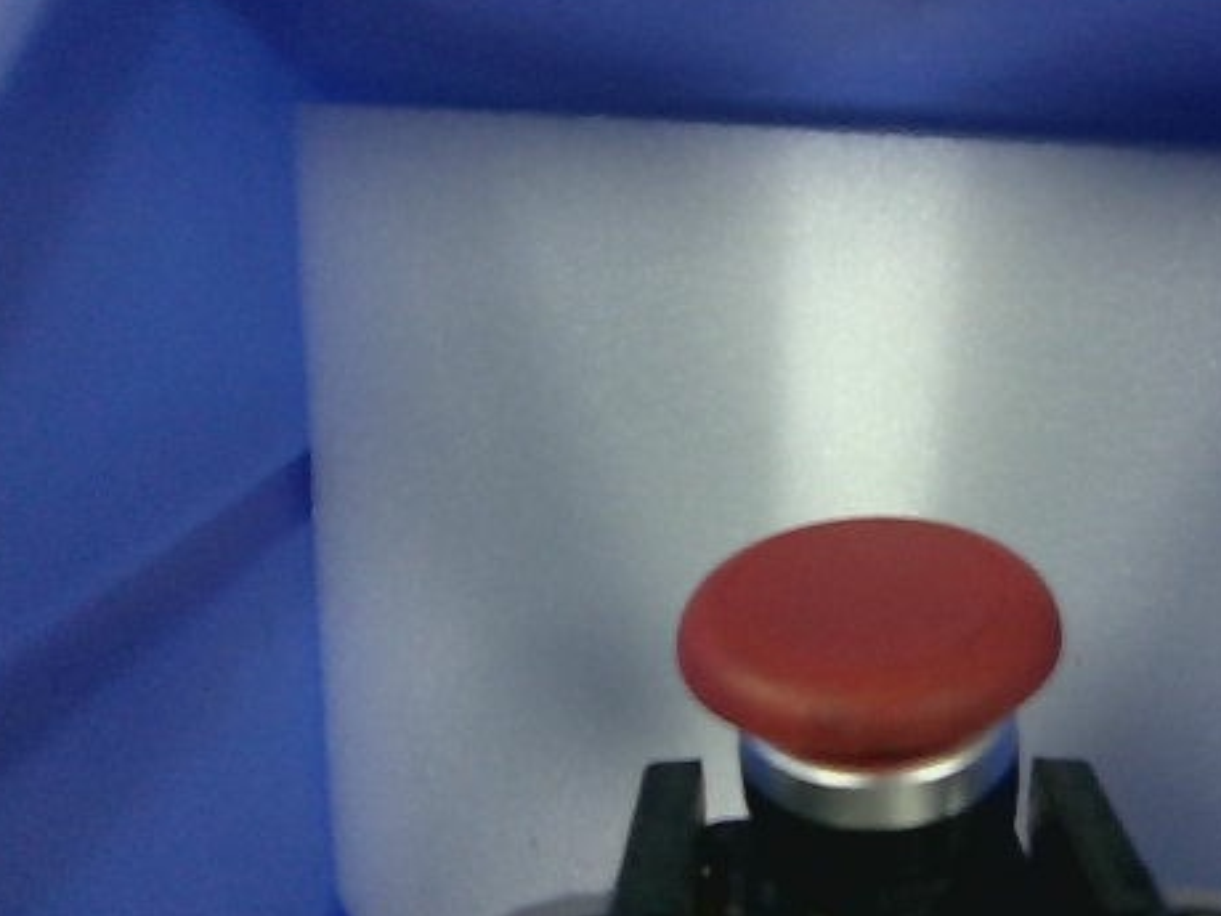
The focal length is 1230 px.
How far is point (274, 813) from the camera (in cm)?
18.8
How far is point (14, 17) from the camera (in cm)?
12.3
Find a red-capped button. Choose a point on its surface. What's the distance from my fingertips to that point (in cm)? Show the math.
Where the fingertips would meet: pixel (865, 835), depth ≈ 16.0 cm
Red-capped button: pixel (866, 643), depth ≈ 12.4 cm
Forward = object depth − fingertip depth = 12.4 − 16.0 = -3.6 cm
Right of the fingertips ≈ -0.3 cm
Down from the fingertips ≈ -3.2 cm
Straight-line distance = √(forward² + right² + down²) = √((-3.6)² + (-0.3)² + (-3.2)²) = 4.8 cm
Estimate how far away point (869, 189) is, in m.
0.180
